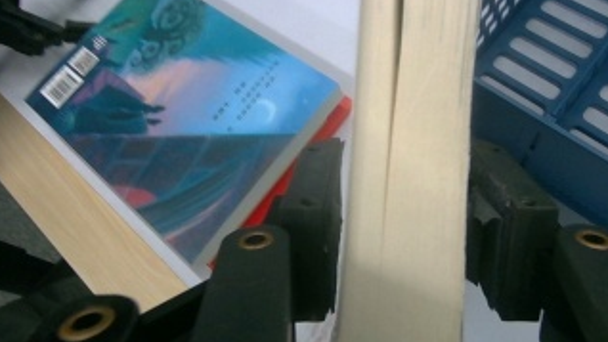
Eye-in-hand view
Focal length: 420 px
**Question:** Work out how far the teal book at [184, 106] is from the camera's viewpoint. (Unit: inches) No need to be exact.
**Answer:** about 13 in

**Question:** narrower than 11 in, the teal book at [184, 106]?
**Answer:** yes

